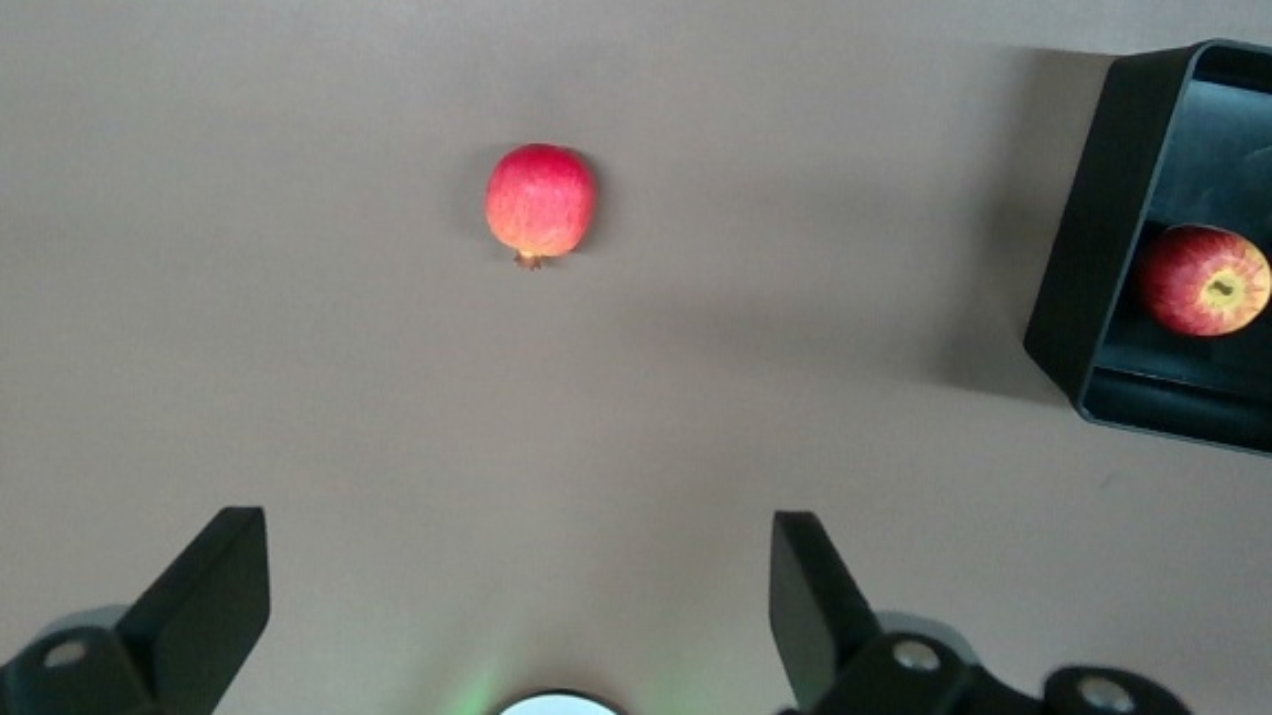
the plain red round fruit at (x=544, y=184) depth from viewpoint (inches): 22.5
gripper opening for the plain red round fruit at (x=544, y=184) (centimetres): 7.8
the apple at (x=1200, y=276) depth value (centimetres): 55.1
